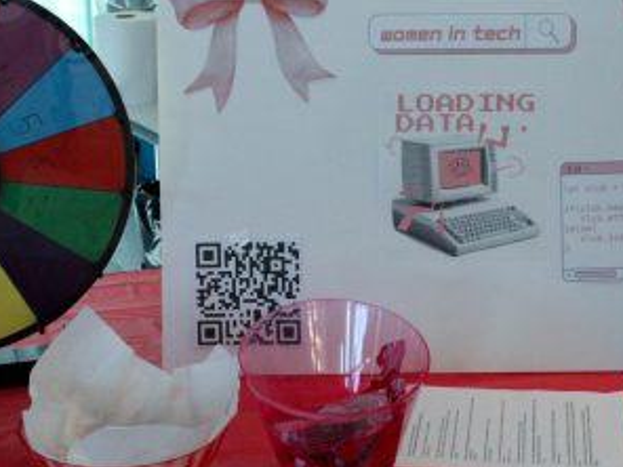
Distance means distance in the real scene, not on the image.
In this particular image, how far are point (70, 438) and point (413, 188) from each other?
47 centimetres

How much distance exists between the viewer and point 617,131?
4.75 feet

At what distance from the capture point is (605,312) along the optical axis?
1.46 meters

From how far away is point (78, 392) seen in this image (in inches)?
48.6

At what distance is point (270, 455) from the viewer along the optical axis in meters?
1.27

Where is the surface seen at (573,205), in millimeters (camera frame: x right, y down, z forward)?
(283, -30, 1454)

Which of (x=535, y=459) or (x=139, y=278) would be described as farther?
(x=139, y=278)

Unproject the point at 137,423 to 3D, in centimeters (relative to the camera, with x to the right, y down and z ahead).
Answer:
(-16, 17, 122)

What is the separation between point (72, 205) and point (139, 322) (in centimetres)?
26

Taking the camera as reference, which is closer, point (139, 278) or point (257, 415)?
point (257, 415)

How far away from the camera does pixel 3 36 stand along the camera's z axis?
1.33 m

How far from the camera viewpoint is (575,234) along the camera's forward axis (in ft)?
4.76

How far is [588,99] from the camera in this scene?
1.45 metres

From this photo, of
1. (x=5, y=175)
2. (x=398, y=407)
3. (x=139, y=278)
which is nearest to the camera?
(x=398, y=407)

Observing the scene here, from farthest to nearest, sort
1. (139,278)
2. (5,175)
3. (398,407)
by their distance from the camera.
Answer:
1. (139,278)
2. (5,175)
3. (398,407)

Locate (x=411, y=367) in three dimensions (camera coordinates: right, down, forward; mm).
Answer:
(91, 122, 1225)

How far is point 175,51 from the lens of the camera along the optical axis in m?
1.42

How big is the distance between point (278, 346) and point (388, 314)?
113mm

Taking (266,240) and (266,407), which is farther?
(266,240)

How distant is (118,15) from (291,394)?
211 cm

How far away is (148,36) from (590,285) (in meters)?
1.89

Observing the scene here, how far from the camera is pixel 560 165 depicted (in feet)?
4.77

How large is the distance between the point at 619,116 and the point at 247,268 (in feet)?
1.41
